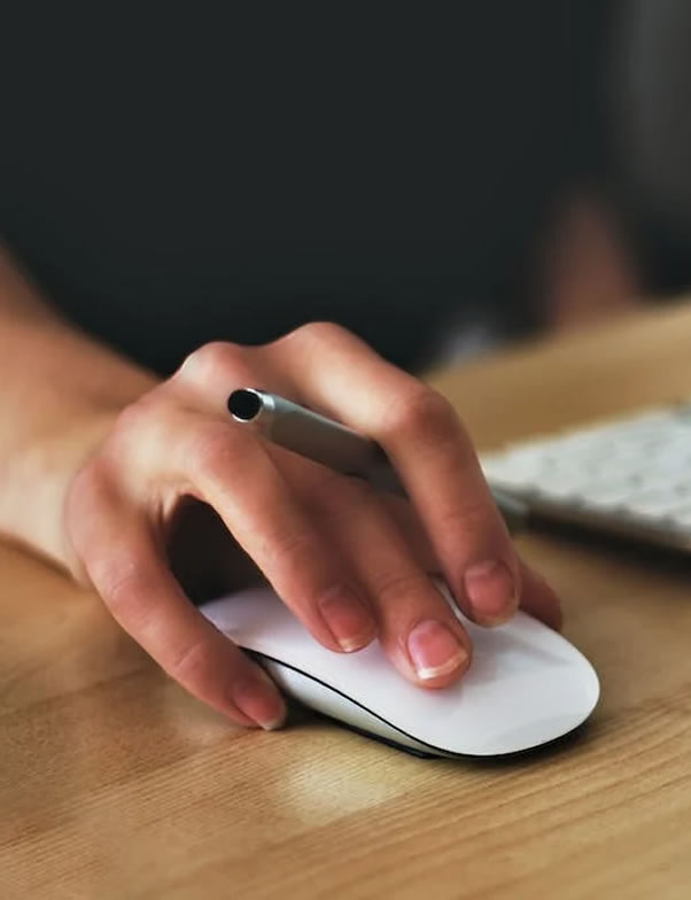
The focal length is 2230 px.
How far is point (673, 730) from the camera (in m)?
0.520
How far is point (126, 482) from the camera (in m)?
0.588
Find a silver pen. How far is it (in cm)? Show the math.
Location: (333, 443)
Opposite edges: (227, 402), (523, 524)
Apparent size = √((523 − 227)² + (524 − 402)²) = 320 px
Actual size ≈ 7.9 cm
Distance = focal length × actual size ÷ apparent size = 2230 × 7.9 ÷ 320 = 55.1 cm
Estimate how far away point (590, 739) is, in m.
0.518
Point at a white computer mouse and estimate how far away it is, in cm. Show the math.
Location: (414, 718)
Opposite edges: (204, 614), (590, 711)
Apparent size = √((590 − 204)² + (711 − 614)²) = 398 px
Actual size ≈ 9.3 cm
Distance = focal length × actual size ÷ apparent size = 2230 × 9.3 ÷ 398 = 52.1 cm
